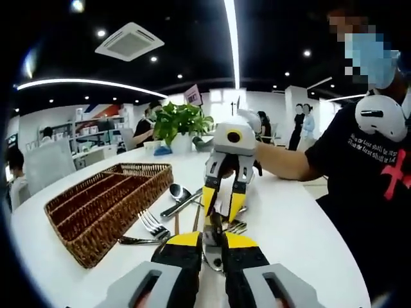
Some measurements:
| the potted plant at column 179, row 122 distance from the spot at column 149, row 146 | 0.30 metres |
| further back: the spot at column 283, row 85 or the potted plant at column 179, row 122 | the spot at column 283, row 85 |
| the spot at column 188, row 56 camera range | 2.33 metres |
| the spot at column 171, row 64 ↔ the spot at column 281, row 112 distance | 3.90 metres |
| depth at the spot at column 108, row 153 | 2.20 metres |
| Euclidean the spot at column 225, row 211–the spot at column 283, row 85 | 4.83 metres |
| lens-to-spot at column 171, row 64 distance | 2.59 metres |
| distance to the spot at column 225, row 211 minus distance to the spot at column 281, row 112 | -3.95 metres |
